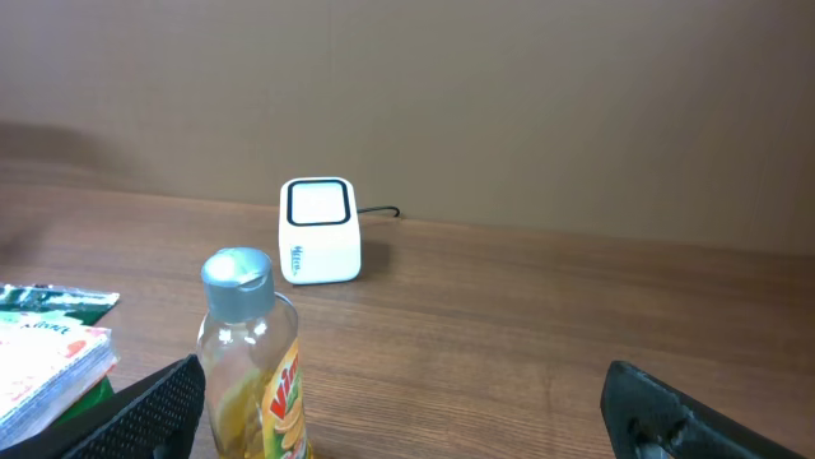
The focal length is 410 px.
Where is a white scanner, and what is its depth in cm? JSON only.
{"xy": [321, 249], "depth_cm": 45.5}
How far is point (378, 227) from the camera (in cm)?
61.3
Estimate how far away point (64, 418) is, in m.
0.208
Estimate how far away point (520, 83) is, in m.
0.537
